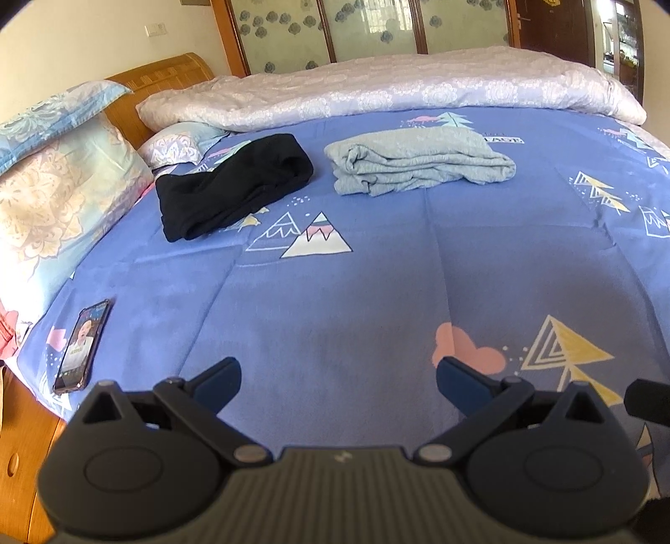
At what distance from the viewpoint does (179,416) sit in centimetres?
6.9

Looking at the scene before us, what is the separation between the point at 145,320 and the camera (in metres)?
0.340

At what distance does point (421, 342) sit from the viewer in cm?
24.9

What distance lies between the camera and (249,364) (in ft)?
0.870

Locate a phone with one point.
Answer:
[84, 345]

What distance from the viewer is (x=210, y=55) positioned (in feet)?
4.936

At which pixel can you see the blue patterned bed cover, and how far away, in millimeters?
[356, 301], 298 millimeters

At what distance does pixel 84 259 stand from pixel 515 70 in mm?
1345

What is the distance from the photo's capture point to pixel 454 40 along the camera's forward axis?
149.9 cm

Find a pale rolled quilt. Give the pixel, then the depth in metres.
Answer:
[398, 87], 0.757 metres

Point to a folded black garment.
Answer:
(235, 186)

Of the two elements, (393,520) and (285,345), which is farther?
(285,345)

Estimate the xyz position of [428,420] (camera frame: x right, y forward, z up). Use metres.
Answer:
(0.060, 0.198, -0.093)

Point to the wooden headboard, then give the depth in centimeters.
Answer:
(163,77), 108.3 centimeters

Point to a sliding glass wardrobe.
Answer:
[369, 29]

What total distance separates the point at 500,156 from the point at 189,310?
1.604ft

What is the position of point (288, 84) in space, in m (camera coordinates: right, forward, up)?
(-0.238, 1.160, 0.905)

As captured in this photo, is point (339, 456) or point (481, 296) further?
point (481, 296)

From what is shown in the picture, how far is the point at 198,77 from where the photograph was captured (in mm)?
1297

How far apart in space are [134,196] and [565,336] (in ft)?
3.121

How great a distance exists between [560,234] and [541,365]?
7.74 inches

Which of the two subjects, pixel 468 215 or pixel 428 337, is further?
pixel 468 215

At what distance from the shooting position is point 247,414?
227mm
